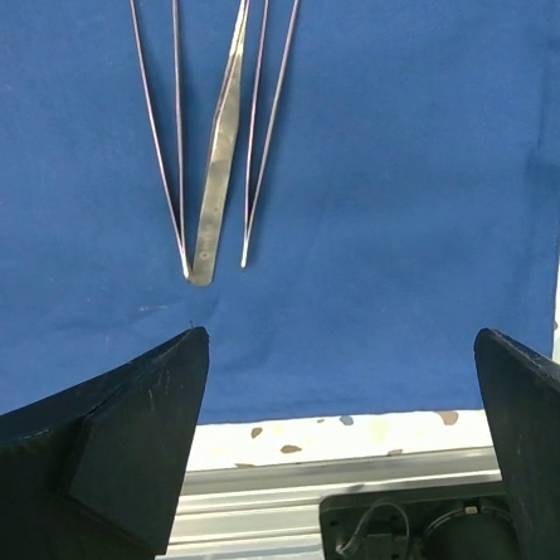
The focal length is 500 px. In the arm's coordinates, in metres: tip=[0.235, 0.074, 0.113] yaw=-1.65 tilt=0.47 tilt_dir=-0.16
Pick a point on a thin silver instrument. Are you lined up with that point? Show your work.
Thin silver instrument: at (292, 22)
Spot straight below the gripper: (335, 239)
Gap right in the image ≈ -0.015 m
Gap up in the image ≈ 0.093 m
Image right, in the arm's axes = (cos(yaw), sin(yaw)) = (cos(-1.65), sin(-1.65)) = (-0.079, -0.997)
Image up, in the arm's axes = (-sin(yaw), cos(yaw)) = (0.997, -0.079)
Move = gap right × image right + gap up × image up = -0.015 × (-0.079, -0.997) + 0.093 × (0.997, -0.079) = (0.094, 0.008) m
New position = tip + move = (0.235, 0.074) + (0.094, 0.008) = (0.329, 0.082) m
Distance to move = √(0.094² + 0.008²) = 0.094 m
Lined up (within 0.02 m)? 0.094 ≥ 0.02, so no
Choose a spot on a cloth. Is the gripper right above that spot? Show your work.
Cloth: at (413, 199)
Spot straight below the gripper: (335, 239)
Gap right in the image ≈ 0.037 m
Gap up in the image ≈ 0.019 m
Image right, in the arm's axes = (cos(yaw), sin(yaw)) = (cos(-1.65), sin(-1.65)) = (-0.079, -0.997)
Image up, in the arm's axes = (-sin(yaw), cos(yaw)) = (0.997, -0.079)
Move = gap right × image right + gap up × image up = 0.037 × (-0.079, -0.997) + 0.019 × (0.997, -0.079) = (0.016, -0.038) m
New position = tip + move = (0.235, 0.074) + (0.016, -0.038) = (0.251, 0.036) m
Distance to move = √(0.016² + (-0.038)²) = 0.041 m
Lined up (within 0.02 m)? 0.041 ≥ 0.02, so no
